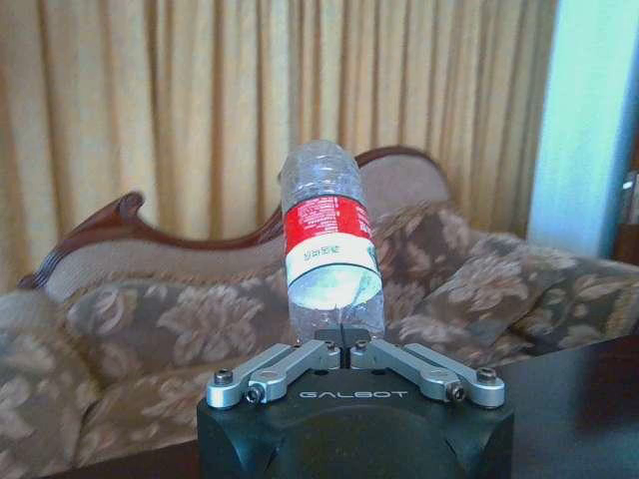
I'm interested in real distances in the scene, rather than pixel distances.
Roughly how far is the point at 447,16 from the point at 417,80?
1.379ft

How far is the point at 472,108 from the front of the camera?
243.1cm

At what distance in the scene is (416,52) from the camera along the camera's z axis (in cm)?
223.9

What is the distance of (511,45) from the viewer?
249.1 cm

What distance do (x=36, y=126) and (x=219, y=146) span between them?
739 mm

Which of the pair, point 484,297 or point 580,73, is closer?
point 484,297

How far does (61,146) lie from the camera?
164.7cm

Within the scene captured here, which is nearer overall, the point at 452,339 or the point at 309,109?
the point at 452,339

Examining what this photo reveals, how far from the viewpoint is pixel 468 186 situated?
8.236ft

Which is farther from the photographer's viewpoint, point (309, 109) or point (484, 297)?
point (309, 109)

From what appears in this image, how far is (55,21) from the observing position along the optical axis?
5.089ft

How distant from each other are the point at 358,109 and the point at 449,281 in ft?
3.96

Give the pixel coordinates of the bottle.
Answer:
(330, 250)

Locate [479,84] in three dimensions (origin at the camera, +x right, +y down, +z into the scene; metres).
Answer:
(1.001, -1.017, 2.465)

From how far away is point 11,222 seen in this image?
1.64m

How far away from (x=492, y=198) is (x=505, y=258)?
1.45 meters

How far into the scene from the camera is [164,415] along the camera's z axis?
916 millimetres

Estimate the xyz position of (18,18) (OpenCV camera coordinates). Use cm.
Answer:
(-116.2, -87.2, 150.1)
